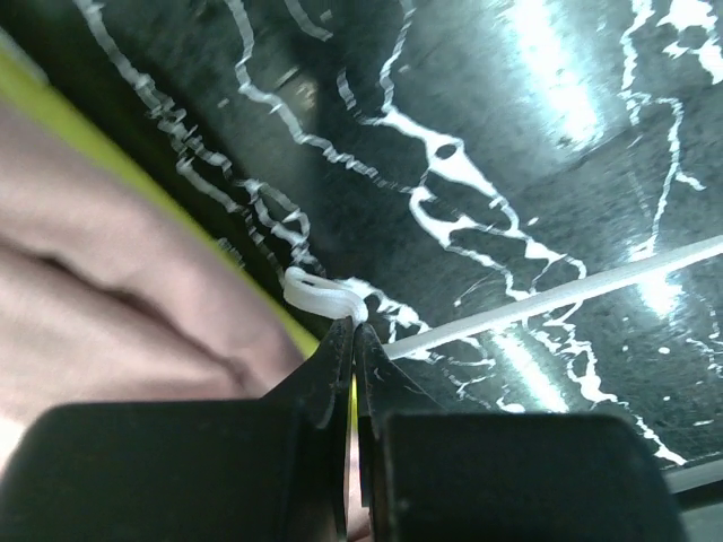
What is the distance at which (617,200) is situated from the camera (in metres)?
0.137

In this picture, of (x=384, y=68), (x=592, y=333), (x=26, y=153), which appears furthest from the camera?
(x=592, y=333)

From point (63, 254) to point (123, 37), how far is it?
6.1 cm

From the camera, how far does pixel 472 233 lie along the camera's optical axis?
14.6cm

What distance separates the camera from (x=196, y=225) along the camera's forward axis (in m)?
0.149

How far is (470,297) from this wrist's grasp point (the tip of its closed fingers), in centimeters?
4.4

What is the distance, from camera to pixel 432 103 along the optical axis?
12.3 cm

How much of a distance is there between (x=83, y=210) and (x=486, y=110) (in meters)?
0.106

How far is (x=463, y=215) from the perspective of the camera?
14.2 centimetres

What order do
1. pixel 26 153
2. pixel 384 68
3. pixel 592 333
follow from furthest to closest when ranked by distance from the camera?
pixel 592 333 > pixel 384 68 > pixel 26 153

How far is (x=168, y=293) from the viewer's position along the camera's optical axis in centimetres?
11.6

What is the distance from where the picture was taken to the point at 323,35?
0.115 meters

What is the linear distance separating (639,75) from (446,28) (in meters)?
0.054

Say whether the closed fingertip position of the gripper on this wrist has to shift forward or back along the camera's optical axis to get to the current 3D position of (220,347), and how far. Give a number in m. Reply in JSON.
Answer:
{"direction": "back", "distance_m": 0.019}

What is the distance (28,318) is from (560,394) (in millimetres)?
190

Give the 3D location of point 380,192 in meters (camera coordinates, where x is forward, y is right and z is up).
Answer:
(0.139, 0.005, 0.026)

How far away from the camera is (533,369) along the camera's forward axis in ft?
0.592

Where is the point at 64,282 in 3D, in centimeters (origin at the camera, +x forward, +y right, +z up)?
(10.5, -7.2, -0.2)

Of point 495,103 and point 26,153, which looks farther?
point 495,103

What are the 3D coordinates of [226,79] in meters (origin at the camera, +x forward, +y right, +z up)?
(0.122, -0.038, 0.055)

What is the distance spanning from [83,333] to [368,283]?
89 mm

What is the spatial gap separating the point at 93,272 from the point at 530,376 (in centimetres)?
16.1

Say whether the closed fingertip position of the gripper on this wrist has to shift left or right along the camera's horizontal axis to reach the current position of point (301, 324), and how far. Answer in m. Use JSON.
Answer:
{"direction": "left", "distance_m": 0.022}

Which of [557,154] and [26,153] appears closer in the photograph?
[26,153]

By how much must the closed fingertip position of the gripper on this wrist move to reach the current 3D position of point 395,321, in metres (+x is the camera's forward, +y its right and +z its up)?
(0.020, 0.014, 0.002)

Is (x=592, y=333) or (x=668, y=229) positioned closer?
(x=668, y=229)

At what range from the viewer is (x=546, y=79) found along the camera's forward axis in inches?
4.65
